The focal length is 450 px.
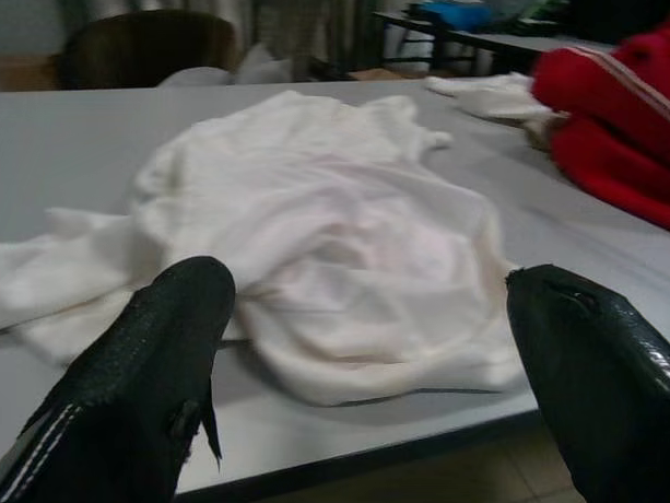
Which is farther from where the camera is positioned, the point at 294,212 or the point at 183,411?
the point at 294,212

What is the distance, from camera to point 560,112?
1.473 feet

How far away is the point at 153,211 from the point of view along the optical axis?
24.2cm

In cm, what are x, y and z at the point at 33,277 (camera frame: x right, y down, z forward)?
(-17.5, 1.5, 25.4)

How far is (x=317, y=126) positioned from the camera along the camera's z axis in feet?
1.637

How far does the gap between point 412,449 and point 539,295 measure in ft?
0.460

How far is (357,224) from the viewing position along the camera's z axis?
0.274m

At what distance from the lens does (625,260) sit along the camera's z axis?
309 mm

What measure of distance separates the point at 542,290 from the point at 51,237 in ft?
1.084

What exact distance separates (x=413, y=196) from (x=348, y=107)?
26.7 centimetres

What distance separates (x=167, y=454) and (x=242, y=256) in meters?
0.155

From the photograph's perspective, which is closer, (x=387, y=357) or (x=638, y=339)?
(x=638, y=339)

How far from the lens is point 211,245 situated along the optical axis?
22.1cm

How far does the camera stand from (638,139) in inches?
15.27

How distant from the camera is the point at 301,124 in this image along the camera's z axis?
1.691 ft

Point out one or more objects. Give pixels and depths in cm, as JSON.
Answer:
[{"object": "white shirt", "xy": [308, 237], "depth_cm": 24.1}]

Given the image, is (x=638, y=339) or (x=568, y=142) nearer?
(x=638, y=339)

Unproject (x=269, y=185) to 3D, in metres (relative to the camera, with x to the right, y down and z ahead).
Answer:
(-0.041, -0.041, 0.276)
